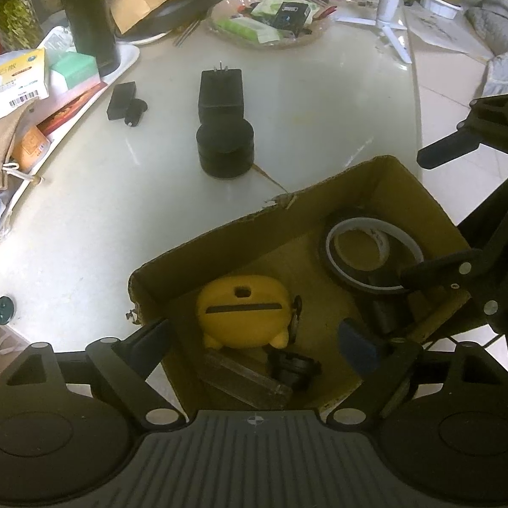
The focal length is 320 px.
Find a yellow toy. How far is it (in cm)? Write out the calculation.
Location: (243, 316)
Edges: (196, 314), (295, 309)
Size in the image = √((295 − 196)² + (314 − 309)²) = 99 px
Physical size ≈ 7.2 cm
Distance from the camera = focal length × physical size / size in the image = 320 × 7.2 / 99 = 23.3 cm
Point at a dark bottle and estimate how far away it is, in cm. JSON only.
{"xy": [87, 13], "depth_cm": 31.0}
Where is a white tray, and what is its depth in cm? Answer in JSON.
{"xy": [130, 58], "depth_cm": 41.6}
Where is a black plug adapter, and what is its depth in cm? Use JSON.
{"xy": [220, 94], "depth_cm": 34.9}
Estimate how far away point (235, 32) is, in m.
0.432
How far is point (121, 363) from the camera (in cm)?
8.2
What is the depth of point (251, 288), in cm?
22.4
